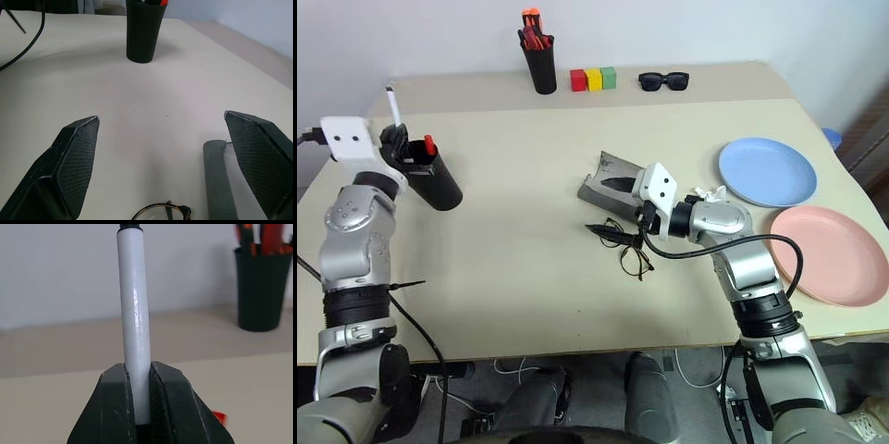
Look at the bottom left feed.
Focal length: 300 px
Is the distance from the camera to the spot at pixel (178, 386) greater than the distance to the spot at pixel (285, 250)? Answer yes or no. Answer: no
How far from the camera would you say the white marker at (134, 322) is (centimetres)? Answer: 9.5 centimetres
Taking depth into account, what's the distance between the spot at pixel (175, 399) and the spot at pixel (173, 428) (centimetres)? Answer: 0.9 centimetres
